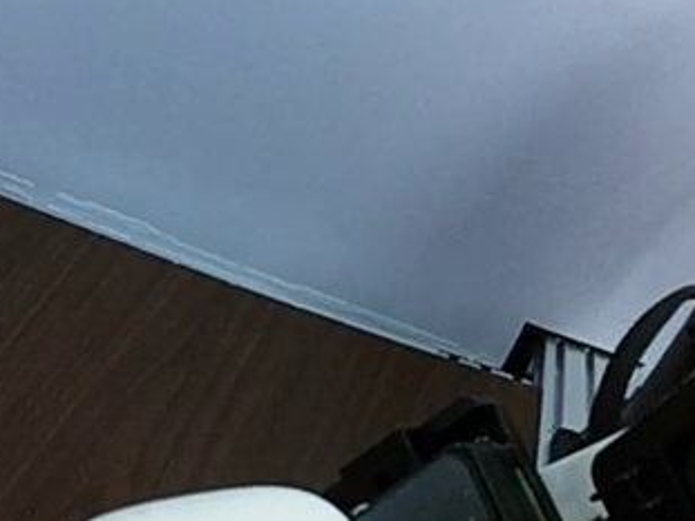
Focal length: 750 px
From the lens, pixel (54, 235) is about 25 inches away.
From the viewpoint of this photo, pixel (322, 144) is 24 inches away.
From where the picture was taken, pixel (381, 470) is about 8 inches away.
